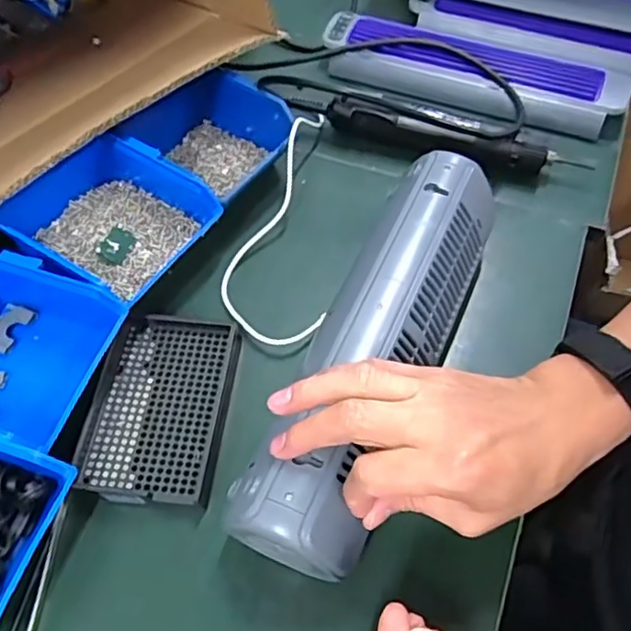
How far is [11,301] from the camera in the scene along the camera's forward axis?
0.474 meters

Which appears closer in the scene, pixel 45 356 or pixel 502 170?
pixel 45 356

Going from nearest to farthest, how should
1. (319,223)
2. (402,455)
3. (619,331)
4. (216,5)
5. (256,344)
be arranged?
(402,455), (619,331), (256,344), (319,223), (216,5)

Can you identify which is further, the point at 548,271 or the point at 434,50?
the point at 434,50

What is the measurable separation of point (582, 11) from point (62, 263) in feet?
1.832

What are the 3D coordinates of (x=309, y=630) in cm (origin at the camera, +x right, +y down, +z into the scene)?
(-0.4, 19.5, 35.4)

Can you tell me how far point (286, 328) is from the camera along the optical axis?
0.459 m

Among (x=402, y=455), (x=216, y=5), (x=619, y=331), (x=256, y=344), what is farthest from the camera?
(x=216, y=5)

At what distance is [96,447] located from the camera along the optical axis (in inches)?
16.00

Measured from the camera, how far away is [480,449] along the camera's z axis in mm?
277

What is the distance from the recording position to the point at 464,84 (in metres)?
0.601

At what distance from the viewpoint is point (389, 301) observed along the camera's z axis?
37.7cm

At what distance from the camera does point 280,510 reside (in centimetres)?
31.0

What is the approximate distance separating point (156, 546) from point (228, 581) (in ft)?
0.179

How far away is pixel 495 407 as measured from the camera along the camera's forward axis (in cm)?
29.7

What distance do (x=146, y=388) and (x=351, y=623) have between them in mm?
213

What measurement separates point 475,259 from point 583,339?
126 mm

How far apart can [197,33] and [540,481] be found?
1.720 ft

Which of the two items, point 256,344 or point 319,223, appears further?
point 319,223

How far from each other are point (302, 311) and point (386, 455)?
0.198 m

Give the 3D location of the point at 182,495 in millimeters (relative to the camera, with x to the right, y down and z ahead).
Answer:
(-87, 119, 386)

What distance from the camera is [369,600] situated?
0.357m

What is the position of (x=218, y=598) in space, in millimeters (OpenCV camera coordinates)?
(-62, 182, 371)
